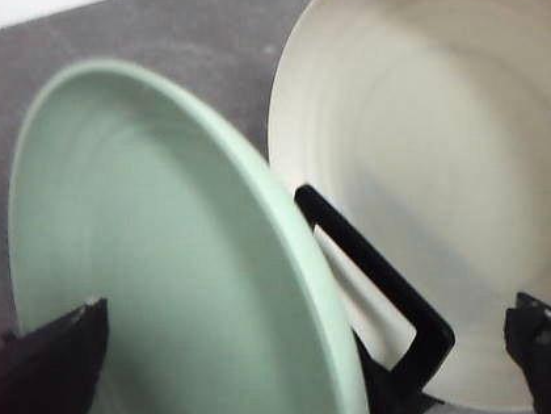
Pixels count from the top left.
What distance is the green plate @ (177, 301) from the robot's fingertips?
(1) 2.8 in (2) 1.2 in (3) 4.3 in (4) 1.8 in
3
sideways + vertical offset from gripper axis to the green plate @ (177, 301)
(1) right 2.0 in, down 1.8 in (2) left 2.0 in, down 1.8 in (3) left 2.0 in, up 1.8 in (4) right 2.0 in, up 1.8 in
2
